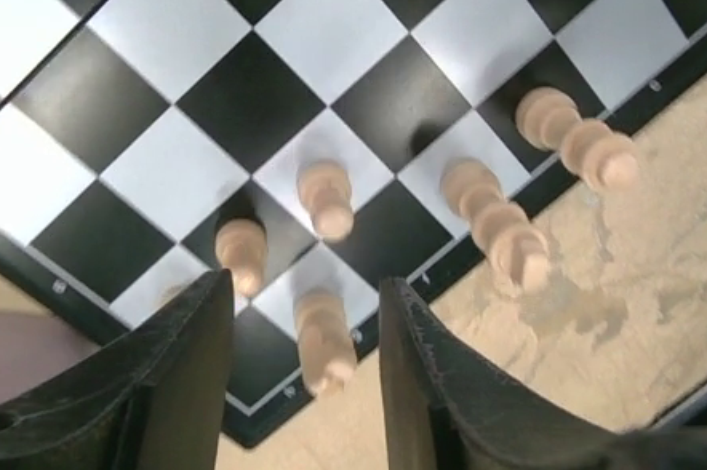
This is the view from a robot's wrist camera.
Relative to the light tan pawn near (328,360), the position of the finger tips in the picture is higher.
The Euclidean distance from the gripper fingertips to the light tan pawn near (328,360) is 0.057 m.
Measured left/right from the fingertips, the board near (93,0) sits 0.058 m left.
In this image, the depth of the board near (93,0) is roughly 0.183 m.
